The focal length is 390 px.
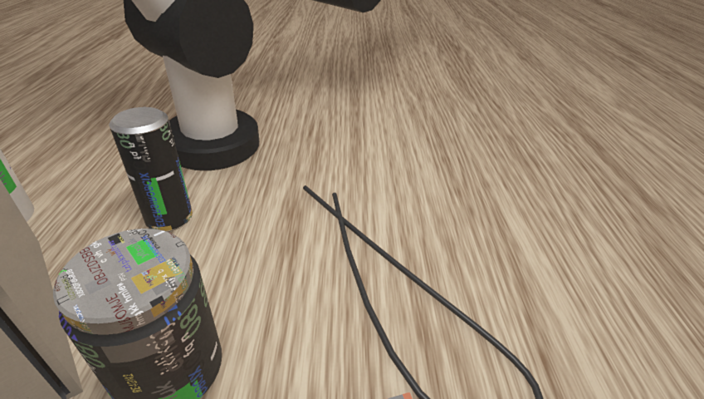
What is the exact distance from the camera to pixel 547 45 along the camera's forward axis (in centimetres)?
113.2

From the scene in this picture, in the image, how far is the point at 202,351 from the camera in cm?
28.5

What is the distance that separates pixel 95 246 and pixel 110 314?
0.063 metres

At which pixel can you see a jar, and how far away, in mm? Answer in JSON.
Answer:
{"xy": [140, 316], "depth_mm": 227}

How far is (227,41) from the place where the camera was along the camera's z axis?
0.478 m

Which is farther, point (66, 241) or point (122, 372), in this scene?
point (66, 241)

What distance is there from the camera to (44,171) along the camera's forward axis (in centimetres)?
52.8

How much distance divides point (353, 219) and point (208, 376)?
0.242m

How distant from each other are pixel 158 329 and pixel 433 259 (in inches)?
11.52

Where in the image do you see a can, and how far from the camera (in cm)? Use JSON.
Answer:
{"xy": [153, 166], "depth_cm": 39.4}

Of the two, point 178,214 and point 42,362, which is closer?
point 42,362

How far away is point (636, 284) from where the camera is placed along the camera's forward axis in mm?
428

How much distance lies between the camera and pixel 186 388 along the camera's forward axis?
28.4 cm

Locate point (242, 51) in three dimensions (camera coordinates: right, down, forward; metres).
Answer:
(-0.141, -0.190, 0.500)

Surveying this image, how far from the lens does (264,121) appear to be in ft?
2.207

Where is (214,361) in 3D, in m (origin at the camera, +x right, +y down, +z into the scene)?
(-0.108, 0.127, 0.308)

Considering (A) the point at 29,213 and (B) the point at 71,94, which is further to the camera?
(B) the point at 71,94

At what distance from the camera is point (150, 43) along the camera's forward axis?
47.7 centimetres

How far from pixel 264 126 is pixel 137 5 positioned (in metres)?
0.259
